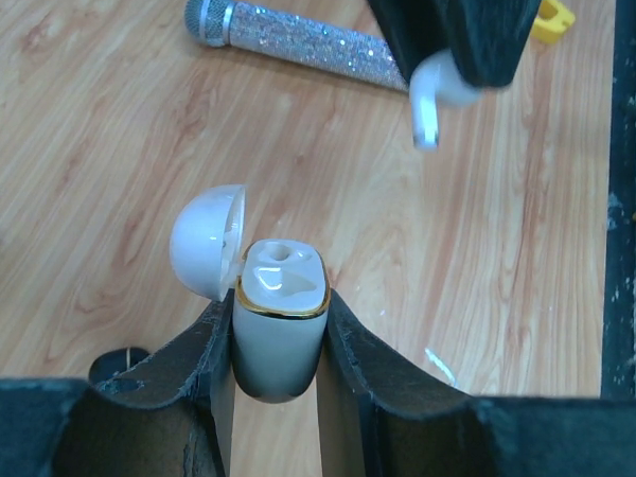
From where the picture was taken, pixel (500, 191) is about 403 mm away.
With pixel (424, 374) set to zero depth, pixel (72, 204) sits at 273 mm.
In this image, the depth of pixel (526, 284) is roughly 366 mm.
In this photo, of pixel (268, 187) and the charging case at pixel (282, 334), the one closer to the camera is the charging case at pixel (282, 334).
